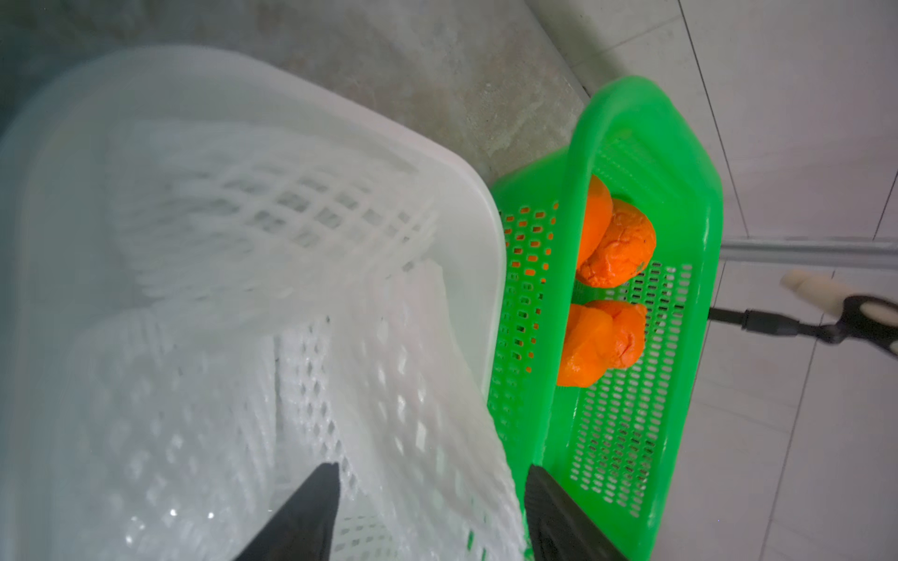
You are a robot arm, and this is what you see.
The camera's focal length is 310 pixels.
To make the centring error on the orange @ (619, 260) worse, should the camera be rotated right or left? left
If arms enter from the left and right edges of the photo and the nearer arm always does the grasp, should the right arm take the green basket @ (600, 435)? yes
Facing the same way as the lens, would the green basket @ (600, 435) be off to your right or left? right
